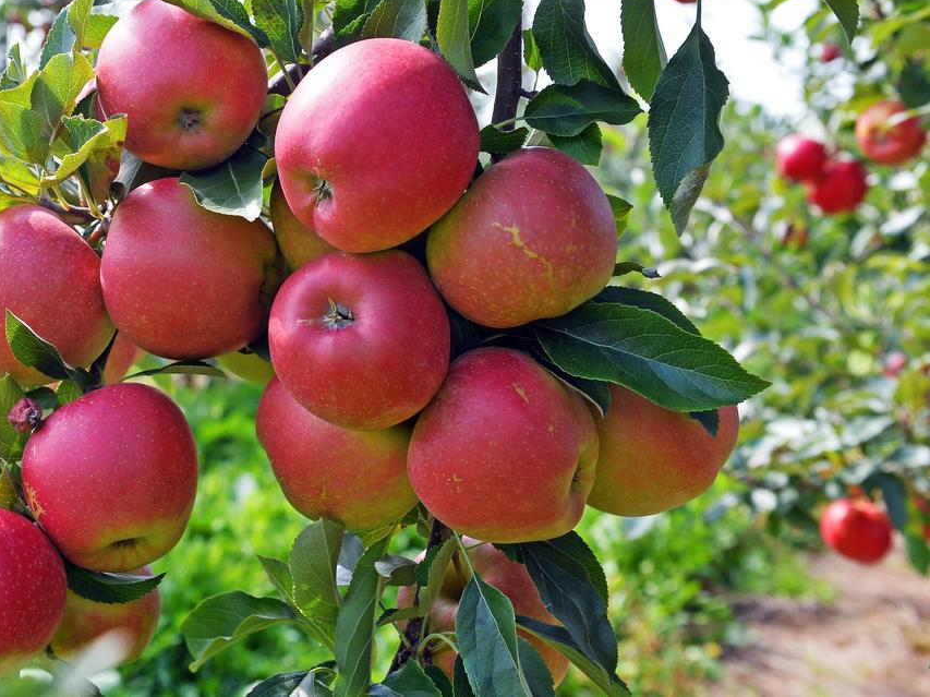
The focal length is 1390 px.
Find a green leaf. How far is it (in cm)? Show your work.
Location: (645, 356)
Endpoints: (539, 323), (761, 391)
Size in the image = sqrt((761 - 539)^2 + (391 - 323)^2) = 232 px
Real size ≈ 8.4 cm
Distance from the camera = focal length * real size / size in the image = 1390 * 8.4 / 232 = 50.3 cm
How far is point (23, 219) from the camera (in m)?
0.550
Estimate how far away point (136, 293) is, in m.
0.529
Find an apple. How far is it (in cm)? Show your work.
Location: (375, 143)
Endpoints: (321, 237), (430, 51)
Size in the image = sqrt((430 - 321)^2 + (237 - 51)^2) = 216 px
Real size ≈ 7.6 cm
Distance from the camera = focal length * real size / size in the image = 1390 * 7.6 / 216 = 48.9 cm
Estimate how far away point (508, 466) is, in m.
0.502
